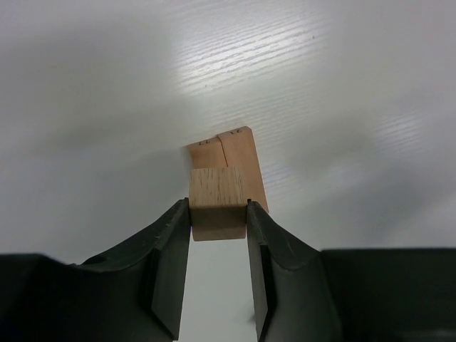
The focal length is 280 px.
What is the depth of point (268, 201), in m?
0.247
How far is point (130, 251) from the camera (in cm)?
7.9
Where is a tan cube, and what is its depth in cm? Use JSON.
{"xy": [217, 201], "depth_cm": 13.6}
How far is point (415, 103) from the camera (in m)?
0.247
